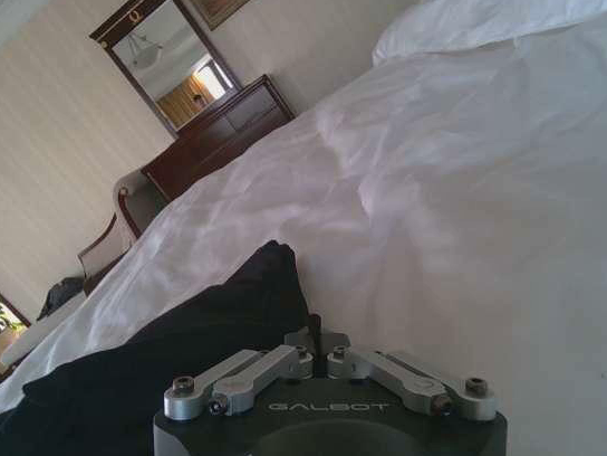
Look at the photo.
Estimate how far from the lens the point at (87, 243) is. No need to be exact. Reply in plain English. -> From where the picture was taken, the point at (87, 243) is about 3.9 m away.
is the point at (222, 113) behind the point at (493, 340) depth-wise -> Yes.
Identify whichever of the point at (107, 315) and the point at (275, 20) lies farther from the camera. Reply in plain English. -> Of the two, the point at (107, 315) and the point at (275, 20), the farther is the point at (275, 20).
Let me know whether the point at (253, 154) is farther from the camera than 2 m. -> No.
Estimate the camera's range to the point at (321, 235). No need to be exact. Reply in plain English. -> The point at (321, 235) has a depth from the camera of 0.4 m.
